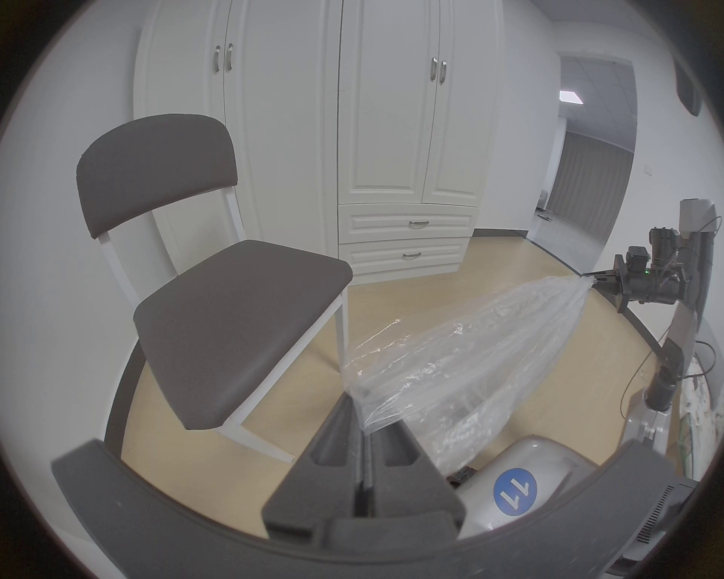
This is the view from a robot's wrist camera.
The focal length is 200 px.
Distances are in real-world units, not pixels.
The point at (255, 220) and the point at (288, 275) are 516 millimetres apart.
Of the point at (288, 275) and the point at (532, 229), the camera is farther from the point at (532, 229).
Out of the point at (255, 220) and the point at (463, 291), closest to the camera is the point at (255, 220).
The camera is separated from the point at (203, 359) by 202 millimetres.
